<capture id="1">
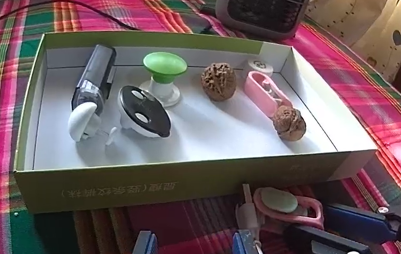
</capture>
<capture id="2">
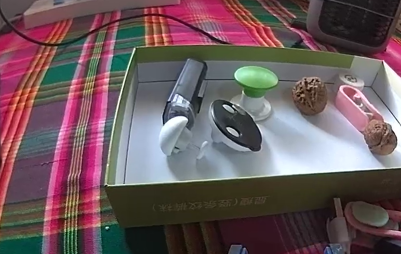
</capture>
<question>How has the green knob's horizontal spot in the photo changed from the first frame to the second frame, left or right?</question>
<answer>right</answer>
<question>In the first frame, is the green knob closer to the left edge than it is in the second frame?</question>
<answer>yes</answer>
